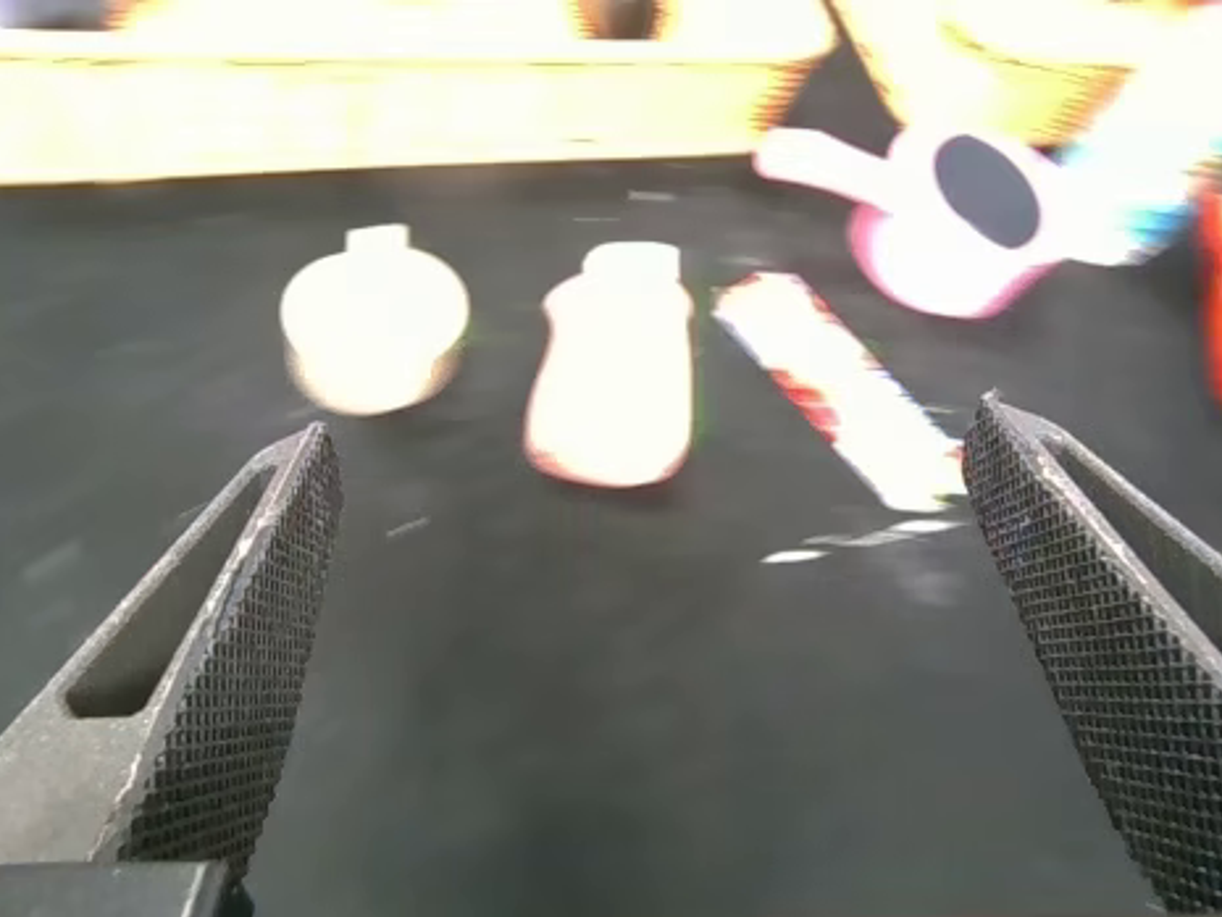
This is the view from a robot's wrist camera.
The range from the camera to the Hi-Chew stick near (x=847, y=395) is 39.9 cm.
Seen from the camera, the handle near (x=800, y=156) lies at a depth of 38.1 cm.
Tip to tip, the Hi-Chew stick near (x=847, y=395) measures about 14.0 cm.
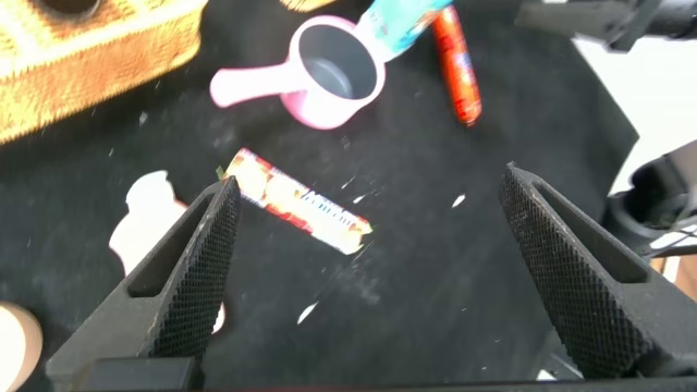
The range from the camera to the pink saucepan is 35.9 cm.
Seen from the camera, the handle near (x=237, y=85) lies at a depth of 24.8 cm.
